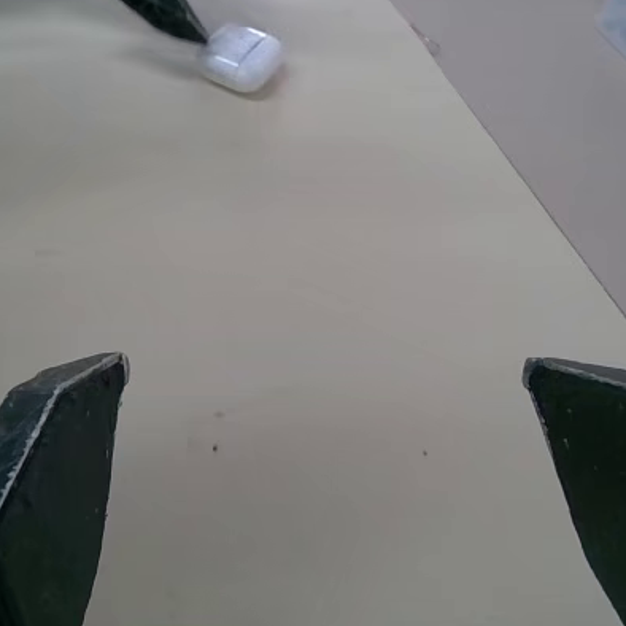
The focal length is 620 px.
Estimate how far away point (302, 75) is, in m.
0.37
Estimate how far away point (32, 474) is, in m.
0.07
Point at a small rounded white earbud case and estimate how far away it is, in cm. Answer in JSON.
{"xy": [242, 56], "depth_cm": 35.1}
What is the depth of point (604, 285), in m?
0.32
